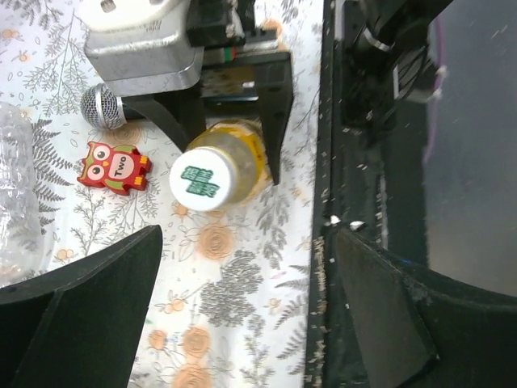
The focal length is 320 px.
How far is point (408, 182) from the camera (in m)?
0.394
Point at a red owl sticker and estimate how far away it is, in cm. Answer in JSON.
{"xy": [119, 167], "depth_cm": 34.6}
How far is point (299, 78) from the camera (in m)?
0.417
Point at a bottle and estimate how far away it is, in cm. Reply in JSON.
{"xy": [20, 229], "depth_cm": 33.8}
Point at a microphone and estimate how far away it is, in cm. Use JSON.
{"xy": [102, 109], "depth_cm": 33.3}
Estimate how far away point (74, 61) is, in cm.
39.5
